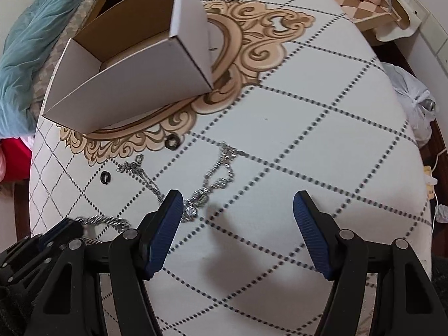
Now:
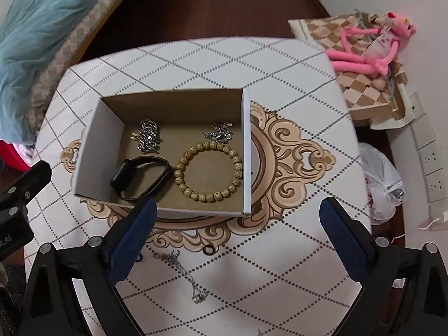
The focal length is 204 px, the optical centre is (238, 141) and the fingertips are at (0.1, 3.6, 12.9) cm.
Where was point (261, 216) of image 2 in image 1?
[231, 86]
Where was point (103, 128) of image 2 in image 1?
[74, 61]
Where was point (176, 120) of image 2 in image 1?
[140, 37]
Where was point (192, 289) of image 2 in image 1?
[158, 202]
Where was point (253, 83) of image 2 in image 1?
out of view
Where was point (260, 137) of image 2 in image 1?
[222, 19]
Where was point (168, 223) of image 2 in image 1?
[132, 126]
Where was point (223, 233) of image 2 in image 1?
[188, 117]
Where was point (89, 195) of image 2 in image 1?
[63, 121]
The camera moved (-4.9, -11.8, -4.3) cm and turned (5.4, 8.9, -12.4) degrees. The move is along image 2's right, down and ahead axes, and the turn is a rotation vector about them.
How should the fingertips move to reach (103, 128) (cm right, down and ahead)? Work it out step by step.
Same point in image 1: (74, 61)
Lens distortion: too large to triangulate
Depth by eye ≈ 21.0 cm
Right of the camera ≈ -16.5 cm
Down from the camera ≈ -1.6 cm
Offset = (right, down, depth) − fingertips = (-16.5, -1.6, 21.0) − (0.1, 3.6, 12.9) = (-16.6, -5.2, 8.1) cm
If I closed now, would that point be between the fingertips? no
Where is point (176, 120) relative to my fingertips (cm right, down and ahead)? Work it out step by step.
Same point in image 1: (140, 37)
Lens distortion: too large to triangulate
Depth by eye ≈ 25.2 cm
Right of the camera ≈ -7.9 cm
Down from the camera ≈ -2.6 cm
Offset = (right, down, depth) − fingertips = (-7.9, -2.6, 25.2) − (0.1, 3.6, 12.9) = (-8.0, -6.2, 12.3) cm
If I closed now, would that point be between the fingertips? no
